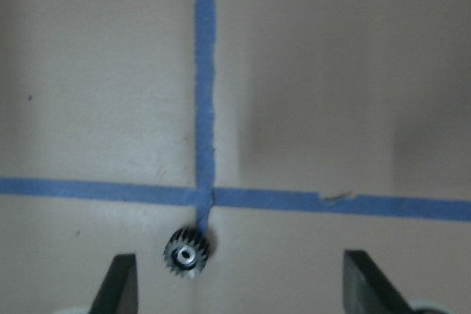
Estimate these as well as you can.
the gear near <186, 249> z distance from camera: 21.6 centimetres.
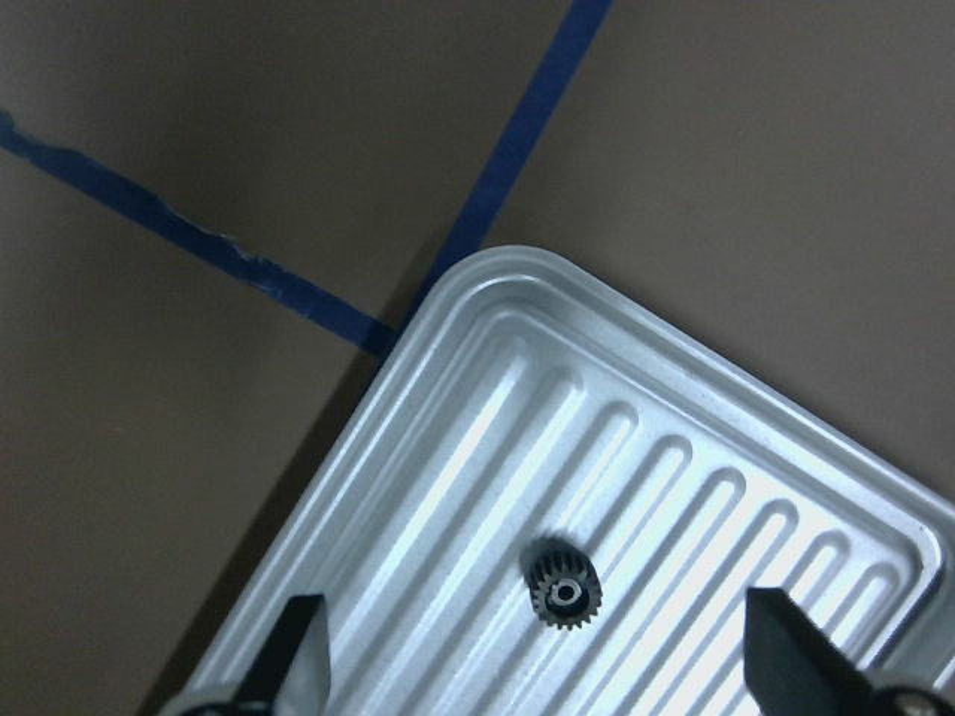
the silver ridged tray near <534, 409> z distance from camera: 20.9 centimetres.
